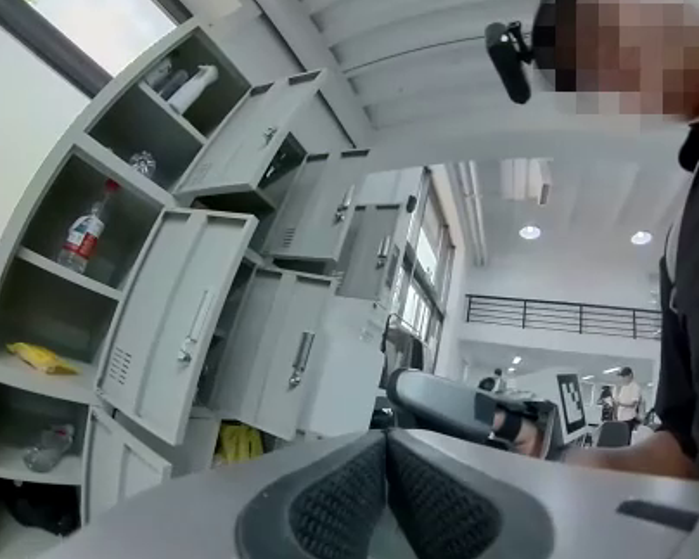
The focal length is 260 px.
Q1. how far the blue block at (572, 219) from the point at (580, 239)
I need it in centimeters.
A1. I can't answer that: there isn't a blue block in the photo.

Q2. What is the distance between the point at (599, 147) and the ajar door at (217, 270), measured point to point, in centimeters?
A2. 202 cm.

